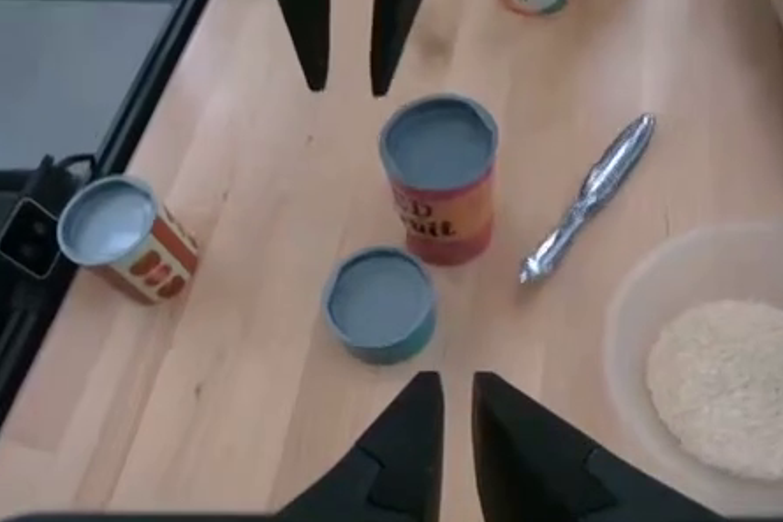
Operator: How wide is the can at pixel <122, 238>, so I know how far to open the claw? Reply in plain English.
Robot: The physical width of the can at pixel <122, 238> comes out to 2.3 in.
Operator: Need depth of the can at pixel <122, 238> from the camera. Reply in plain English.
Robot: The can at pixel <122, 238> appears at a camera distance of 13.6 in.
